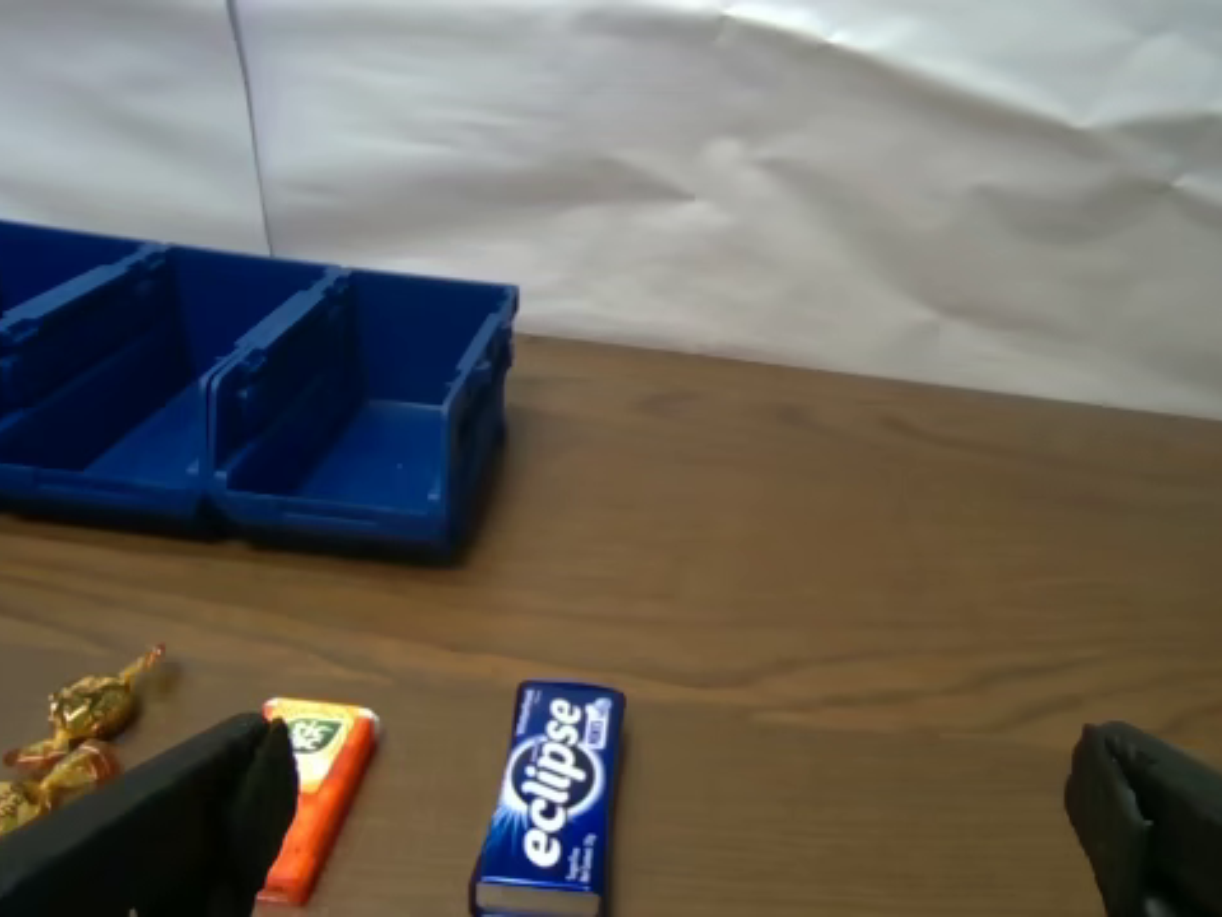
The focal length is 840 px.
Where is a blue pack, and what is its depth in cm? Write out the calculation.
Pixel: (546, 854)
Opposite edges: (501, 796), (609, 807)
Apparent size = sqrt((609 - 501)^2 + (807 - 796)^2) = 109 px
Actual size ≈ 3.4 cm
Depth = focal length * actual size / apparent size = 840 * 3.4 / 109 = 26.2 cm
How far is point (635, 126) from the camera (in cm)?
54.1
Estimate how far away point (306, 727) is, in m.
0.272
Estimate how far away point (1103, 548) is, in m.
0.467
